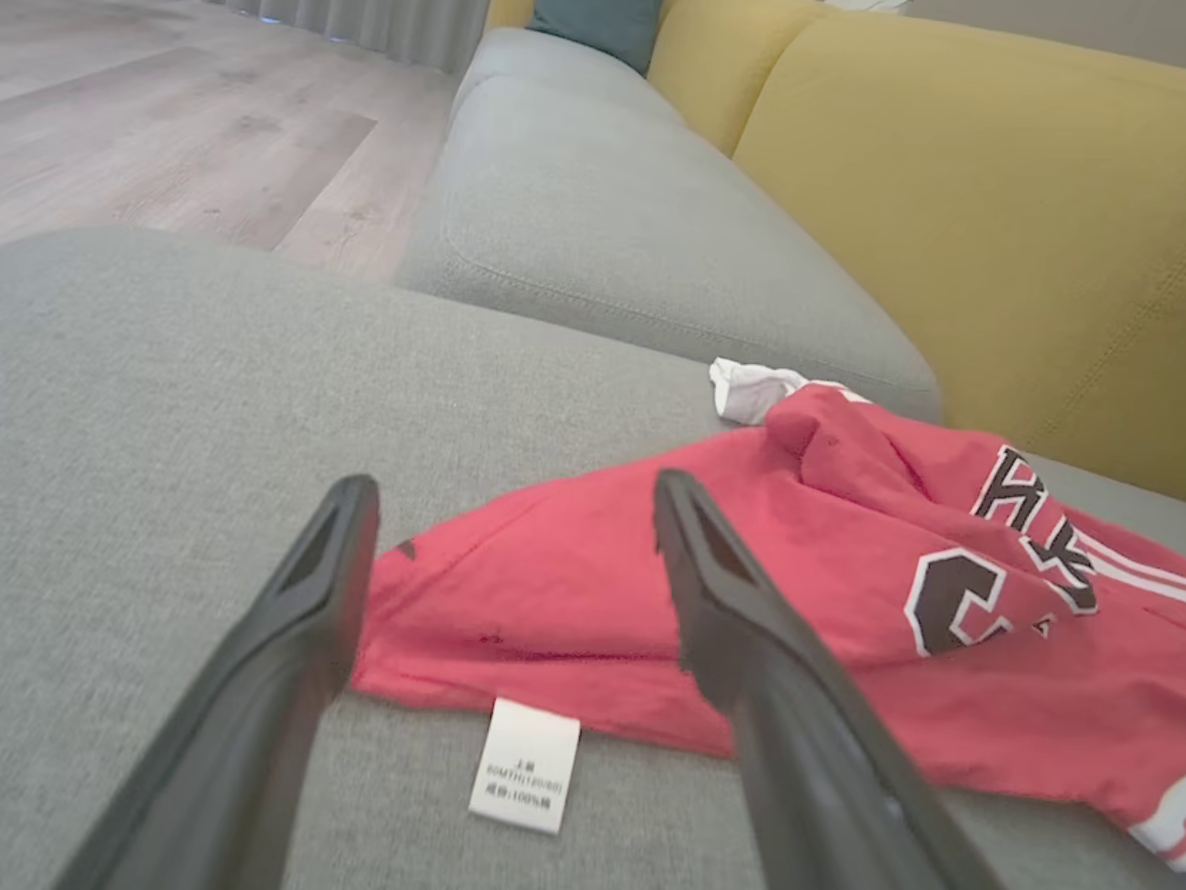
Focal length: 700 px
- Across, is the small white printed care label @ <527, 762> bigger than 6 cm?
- no
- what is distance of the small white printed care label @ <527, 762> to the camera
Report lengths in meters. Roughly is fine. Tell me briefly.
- Looking through the camera, the small white printed care label @ <527, 762> is about 0.20 m away.
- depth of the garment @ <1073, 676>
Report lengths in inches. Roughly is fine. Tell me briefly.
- Relative to the camera, the garment @ <1073, 676> sits at a depth of 10 in.
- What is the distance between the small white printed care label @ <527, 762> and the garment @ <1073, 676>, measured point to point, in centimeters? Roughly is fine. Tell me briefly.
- distance from the small white printed care label @ <527, 762> to the garment @ <1073, 676> is roughly 22 cm
